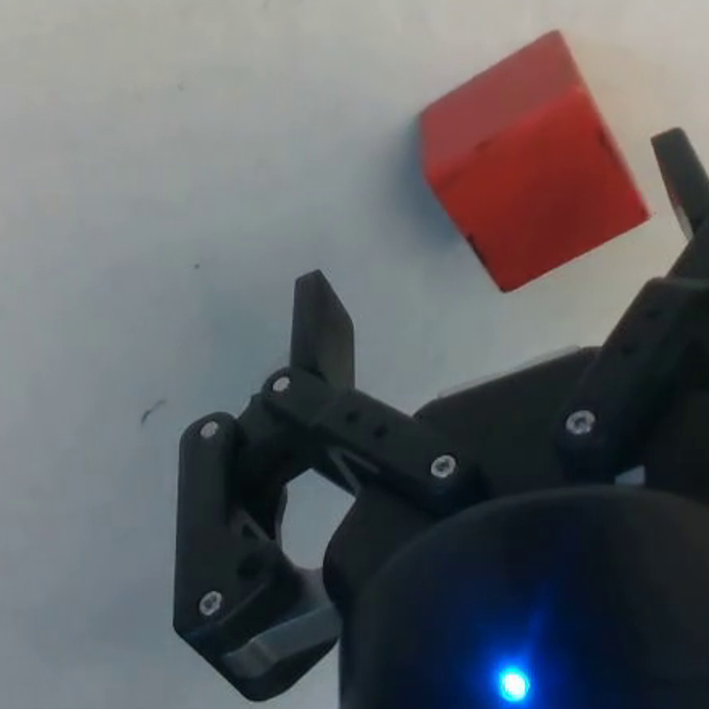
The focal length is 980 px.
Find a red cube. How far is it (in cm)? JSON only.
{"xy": [525, 168], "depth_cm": 27.6}
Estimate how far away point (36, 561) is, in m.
0.442
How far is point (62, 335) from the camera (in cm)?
37.1
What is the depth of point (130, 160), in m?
0.330
